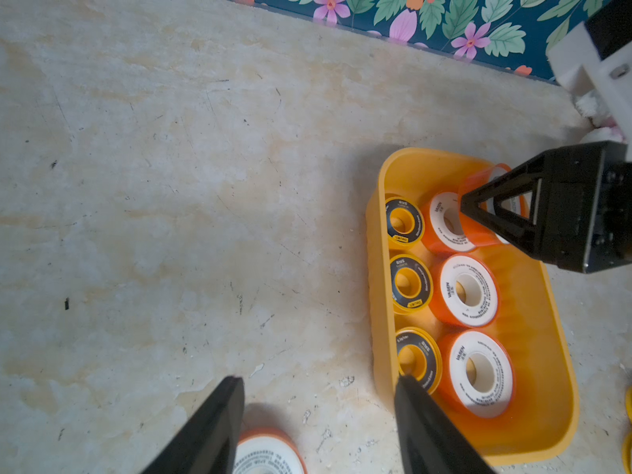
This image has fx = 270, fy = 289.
### Compare pixel column 87, row 79 with the loose orange-rimmed roll at column 269, row 454: which one is closer to the camera?
The loose orange-rimmed roll at column 269, row 454

### Is pixel column 516, row 29 in excess of 990mm from the lens?
Nope

### Give an estimate of the distance between pixel column 87, row 79 and the loose orange-rimmed roll at column 269, row 454.
Roughly 388mm

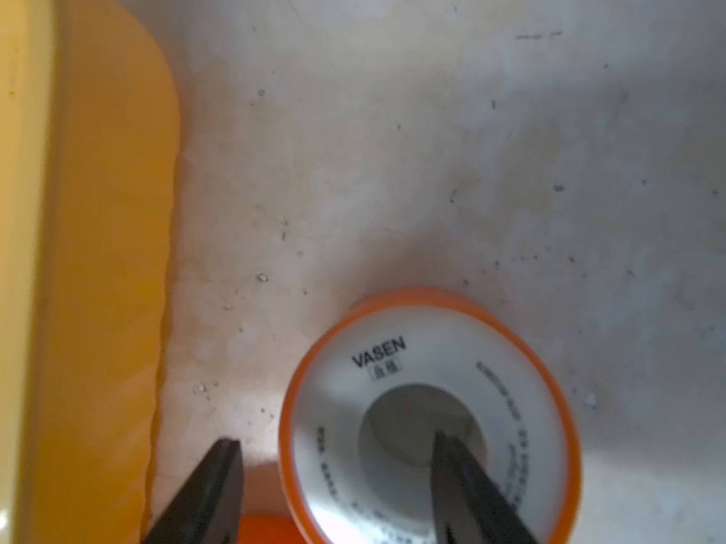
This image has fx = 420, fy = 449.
### Compare pixel column 156, row 497 with pixel column 348, row 379: which one is closer to the camera?
Pixel column 348, row 379

### Is pixel column 639, row 236 in excess of 300mm from the lens?
Nope

### Give an estimate of the distance between the white VASEN tape roll at column 380, row 370 and pixel column 156, row 497.
Roughly 99mm

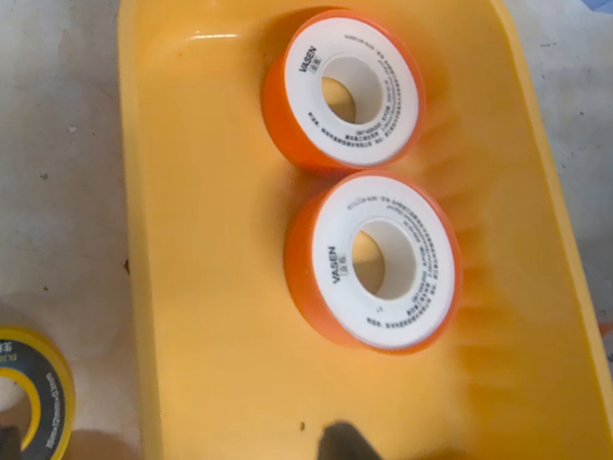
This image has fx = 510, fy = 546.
### Is the yellow-orange storage box at column 181, row 144 in excess of 110mm from the lens?
Yep

### Give an estimate of the distance between the yellow-orange storage box at column 181, row 144 and pixel column 254, row 412.
Roughly 109mm

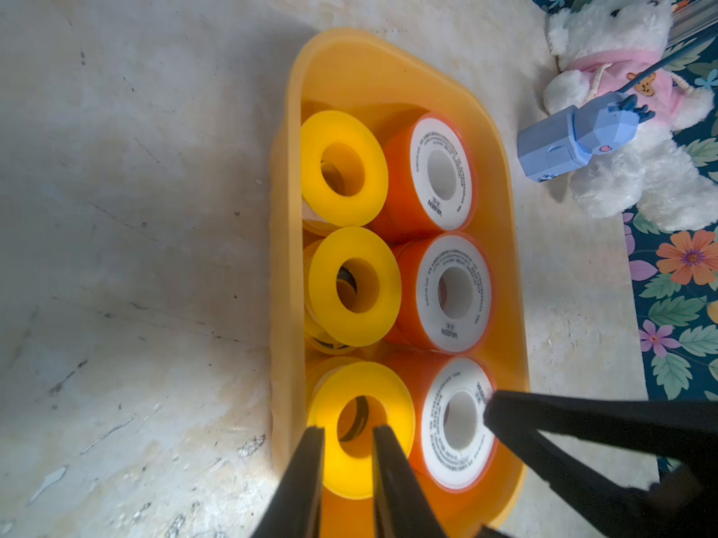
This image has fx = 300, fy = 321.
### Is the storage box at column 503, row 223 in excess of 520mm from the lens?
Nope

### Give an estimate of the distance between pixel column 394, row 212 and the storage box at column 503, row 223.
Roughly 79mm

